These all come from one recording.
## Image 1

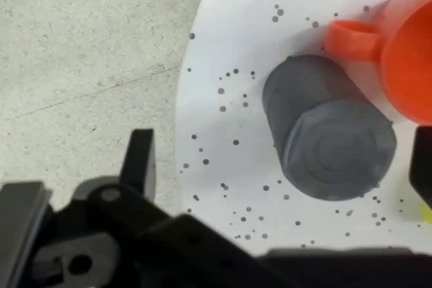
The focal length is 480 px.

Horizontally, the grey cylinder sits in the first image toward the right.
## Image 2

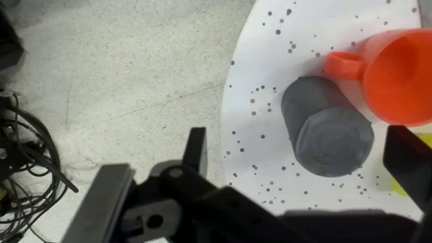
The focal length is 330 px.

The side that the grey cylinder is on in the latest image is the right.
